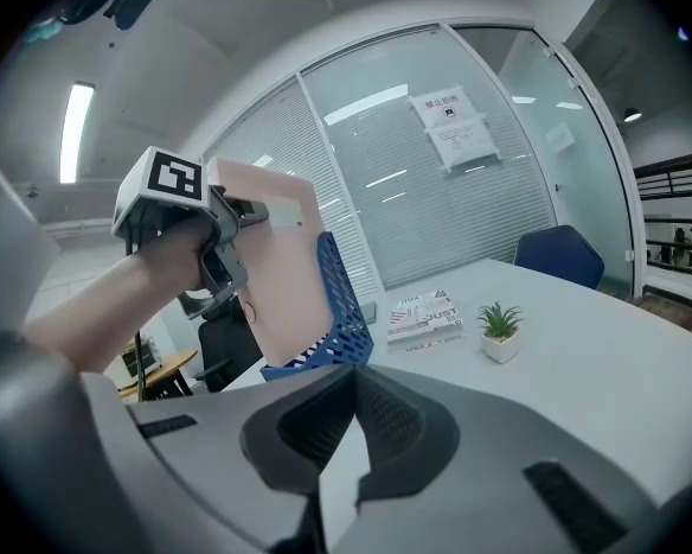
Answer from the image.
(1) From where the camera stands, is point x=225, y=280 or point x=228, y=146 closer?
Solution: point x=225, y=280
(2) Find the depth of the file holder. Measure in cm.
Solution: 35.2 centimeters
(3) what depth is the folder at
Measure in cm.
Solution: 27.5 centimeters
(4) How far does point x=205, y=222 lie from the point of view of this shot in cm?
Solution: 14.8 centimeters
